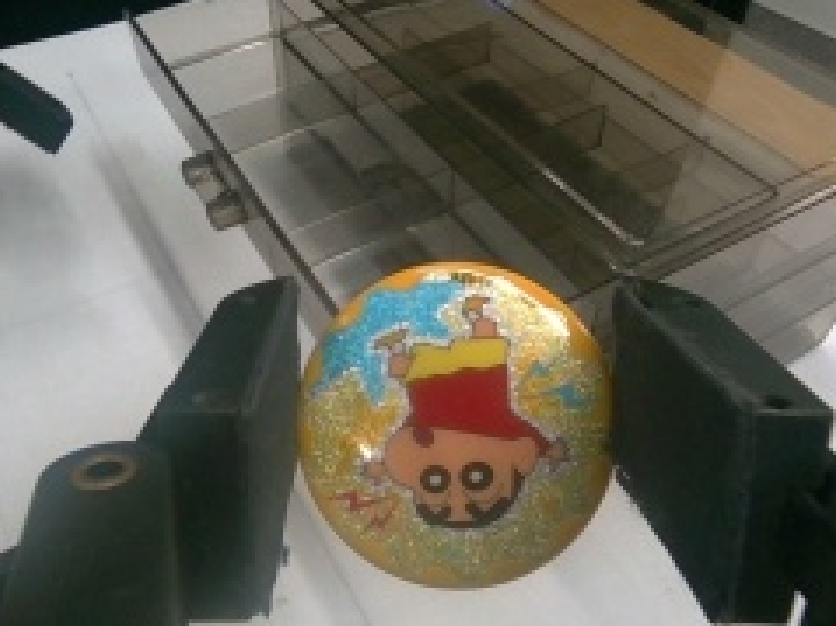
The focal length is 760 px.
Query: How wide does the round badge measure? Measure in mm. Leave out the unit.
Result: 35
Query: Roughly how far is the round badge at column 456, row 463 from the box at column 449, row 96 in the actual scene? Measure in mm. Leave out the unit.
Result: 179
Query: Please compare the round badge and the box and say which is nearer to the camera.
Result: round badge
